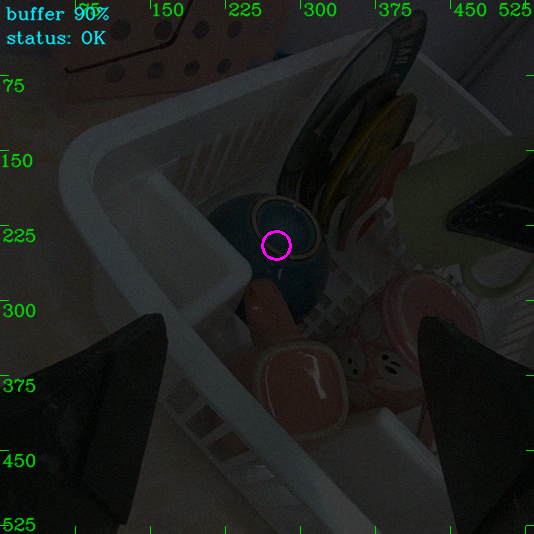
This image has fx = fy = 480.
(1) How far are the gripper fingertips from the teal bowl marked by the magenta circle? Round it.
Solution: 22 centimetres.
